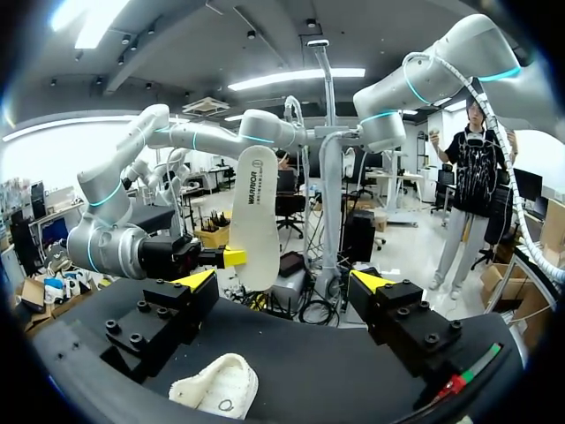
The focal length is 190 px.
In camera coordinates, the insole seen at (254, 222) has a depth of 29.8 centimeters.
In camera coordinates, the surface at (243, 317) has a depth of 36.1 centimeters.
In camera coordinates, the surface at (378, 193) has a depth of 435.1 centimeters.
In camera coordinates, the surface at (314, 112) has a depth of 524.1 centimeters.
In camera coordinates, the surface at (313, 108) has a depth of 520.1 centimeters.
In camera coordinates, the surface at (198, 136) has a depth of 52.0 centimeters.
